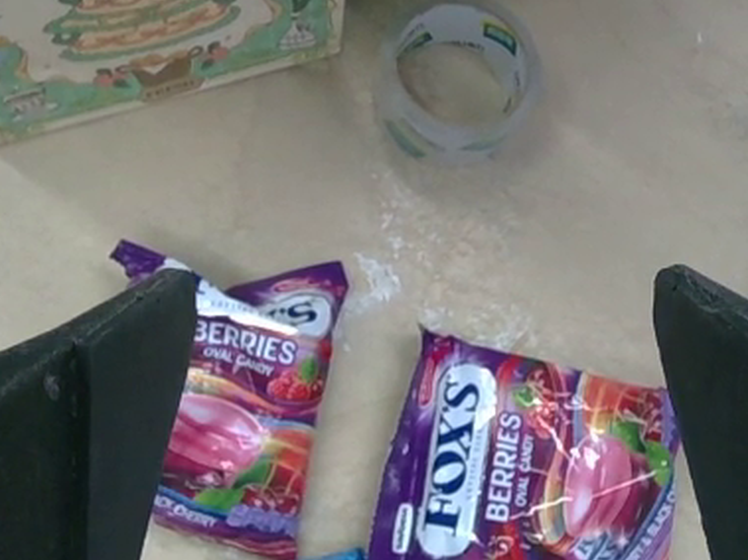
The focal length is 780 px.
From fingertips to the purple snack packet at pixel (527, 484), what's the distance (m)? -> Roughly 0.270 metres.
